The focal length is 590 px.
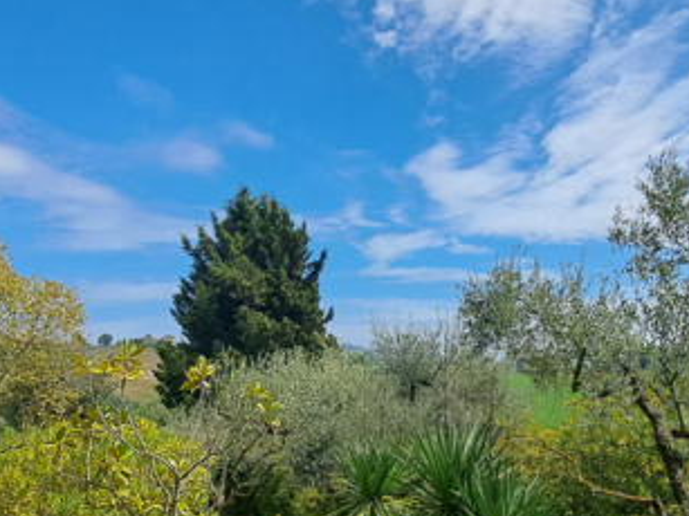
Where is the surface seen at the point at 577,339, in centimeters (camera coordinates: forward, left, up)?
(605, -242, -95)

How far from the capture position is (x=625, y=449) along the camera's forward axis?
8036 millimetres

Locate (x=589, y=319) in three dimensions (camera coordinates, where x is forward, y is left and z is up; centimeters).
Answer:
(624, -260, -76)

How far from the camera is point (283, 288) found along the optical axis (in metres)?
27.2

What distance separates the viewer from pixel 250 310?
25.9 metres

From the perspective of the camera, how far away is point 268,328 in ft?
83.6

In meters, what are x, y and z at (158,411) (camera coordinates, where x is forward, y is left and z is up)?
(18.04, 5.88, -5.12)

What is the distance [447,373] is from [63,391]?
867 centimetres

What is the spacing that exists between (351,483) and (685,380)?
367cm

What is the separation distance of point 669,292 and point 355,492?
3.87 meters

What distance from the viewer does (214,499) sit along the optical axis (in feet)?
34.3

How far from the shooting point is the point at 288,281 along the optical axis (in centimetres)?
2763

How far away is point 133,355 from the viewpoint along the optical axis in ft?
13.2

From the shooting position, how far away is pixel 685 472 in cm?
662

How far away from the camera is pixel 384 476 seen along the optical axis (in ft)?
20.0
